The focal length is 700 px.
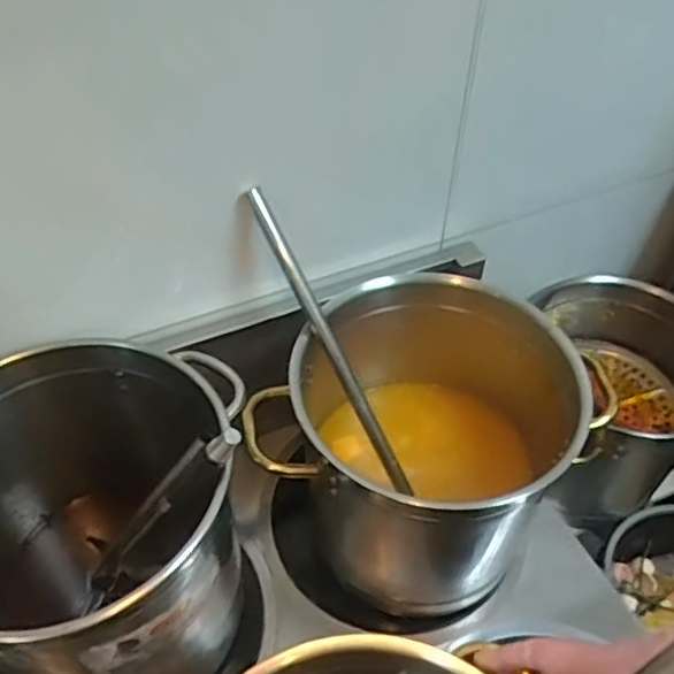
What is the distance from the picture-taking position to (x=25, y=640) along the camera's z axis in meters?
0.793

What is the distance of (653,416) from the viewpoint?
44.64 inches

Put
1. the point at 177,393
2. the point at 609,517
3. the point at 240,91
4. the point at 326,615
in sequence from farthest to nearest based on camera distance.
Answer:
the point at 609,517, the point at 240,91, the point at 326,615, the point at 177,393

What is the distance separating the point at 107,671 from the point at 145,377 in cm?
35.8

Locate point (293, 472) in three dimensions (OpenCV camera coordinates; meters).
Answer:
(-0.044, 0.137, 0.709)

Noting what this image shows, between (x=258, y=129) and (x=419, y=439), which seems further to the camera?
(x=258, y=129)

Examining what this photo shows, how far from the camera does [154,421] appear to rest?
0.801 metres

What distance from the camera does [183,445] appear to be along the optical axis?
811 mm

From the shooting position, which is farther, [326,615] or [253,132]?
[253,132]

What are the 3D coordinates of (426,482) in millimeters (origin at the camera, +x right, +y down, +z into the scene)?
(115, 188, 906)

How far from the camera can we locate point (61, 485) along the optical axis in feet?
2.701

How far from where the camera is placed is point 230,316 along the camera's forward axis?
0.860 metres

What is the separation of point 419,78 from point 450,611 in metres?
0.660

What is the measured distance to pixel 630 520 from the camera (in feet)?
3.813

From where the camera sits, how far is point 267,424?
100.9cm

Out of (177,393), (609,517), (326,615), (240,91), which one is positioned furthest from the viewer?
(609,517)

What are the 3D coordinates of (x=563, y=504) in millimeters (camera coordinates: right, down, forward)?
(374, 277, 1161)

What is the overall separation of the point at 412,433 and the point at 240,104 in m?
0.525

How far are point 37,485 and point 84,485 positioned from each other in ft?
0.170

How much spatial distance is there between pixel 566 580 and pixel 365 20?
0.769m

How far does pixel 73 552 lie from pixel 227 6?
2.267 feet

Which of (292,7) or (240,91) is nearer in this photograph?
(292,7)

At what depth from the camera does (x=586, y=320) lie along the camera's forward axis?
1203mm
